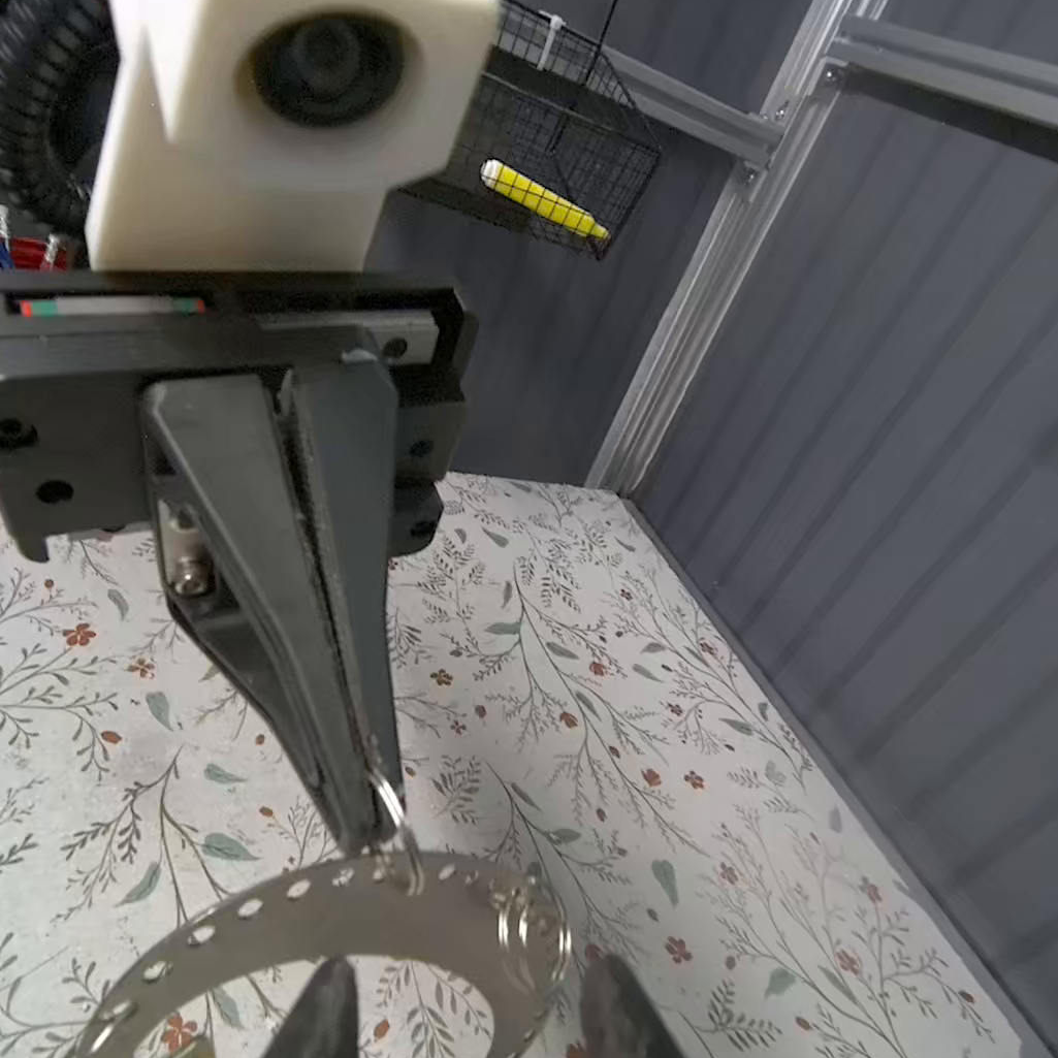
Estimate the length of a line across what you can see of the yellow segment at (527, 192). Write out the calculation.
Actual span ≈ 11.4 cm
Opposite edges: (481, 167), (607, 237)
Span in pixels = √((607 − 481)² + (237 − 167)²) = 144 px
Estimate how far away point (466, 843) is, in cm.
43.8
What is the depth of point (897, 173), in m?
0.61
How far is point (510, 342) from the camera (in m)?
0.75
